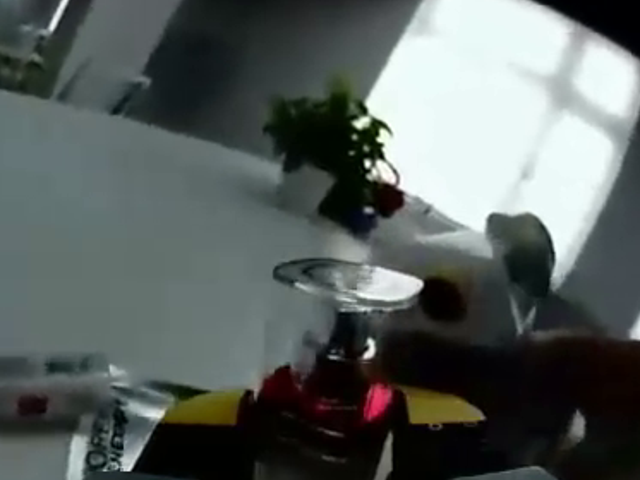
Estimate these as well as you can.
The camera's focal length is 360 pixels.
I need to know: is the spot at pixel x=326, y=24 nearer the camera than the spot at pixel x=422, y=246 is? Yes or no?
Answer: No
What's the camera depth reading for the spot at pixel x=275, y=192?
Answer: 1.03 m
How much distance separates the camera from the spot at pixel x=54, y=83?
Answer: 1.76 m
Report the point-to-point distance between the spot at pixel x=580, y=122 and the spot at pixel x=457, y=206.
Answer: 1.01 m
